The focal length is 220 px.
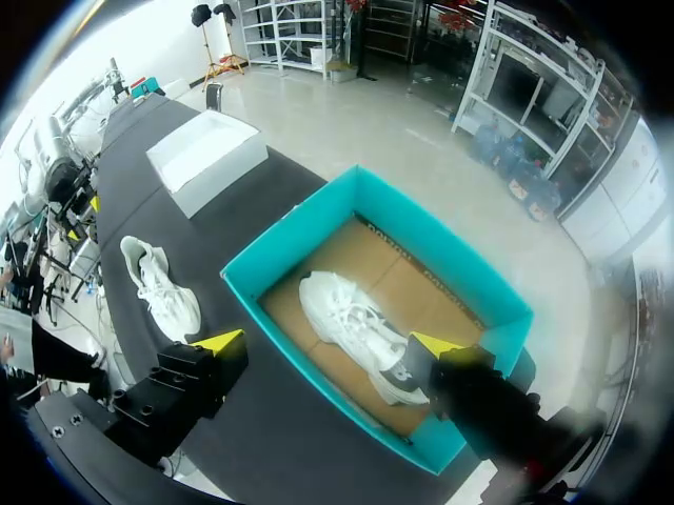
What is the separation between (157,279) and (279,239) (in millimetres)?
278

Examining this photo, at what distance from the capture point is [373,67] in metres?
2.933

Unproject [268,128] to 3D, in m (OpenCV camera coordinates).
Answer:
(-0.635, -1.303, 1.967)

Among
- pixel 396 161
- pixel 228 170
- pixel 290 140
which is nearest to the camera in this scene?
pixel 228 170

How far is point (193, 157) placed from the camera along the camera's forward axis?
2.054 feet

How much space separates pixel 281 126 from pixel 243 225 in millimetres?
1955

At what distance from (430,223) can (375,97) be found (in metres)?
2.818

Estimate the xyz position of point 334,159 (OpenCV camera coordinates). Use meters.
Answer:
(0.038, -0.788, 1.712)

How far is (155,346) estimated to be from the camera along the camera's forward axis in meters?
0.358

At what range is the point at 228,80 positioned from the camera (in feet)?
9.731

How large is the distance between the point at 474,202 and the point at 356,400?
179.9 centimetres

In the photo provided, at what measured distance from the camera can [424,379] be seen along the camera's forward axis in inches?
3.69

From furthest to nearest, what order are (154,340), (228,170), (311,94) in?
(311,94), (228,170), (154,340)

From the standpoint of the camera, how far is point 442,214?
146.6cm

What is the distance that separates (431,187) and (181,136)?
5.481ft

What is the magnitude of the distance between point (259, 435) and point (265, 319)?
0.781 feet

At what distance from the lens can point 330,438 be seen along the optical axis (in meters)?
0.296

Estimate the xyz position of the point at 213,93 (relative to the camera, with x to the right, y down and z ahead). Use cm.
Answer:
(-66.7, -93.1, 89.0)

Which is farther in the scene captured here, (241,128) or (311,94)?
(311,94)

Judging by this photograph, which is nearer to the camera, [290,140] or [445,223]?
[445,223]

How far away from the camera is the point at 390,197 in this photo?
0.355 meters

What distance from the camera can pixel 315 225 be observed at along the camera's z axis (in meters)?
0.393

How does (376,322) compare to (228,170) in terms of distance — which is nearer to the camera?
(376,322)
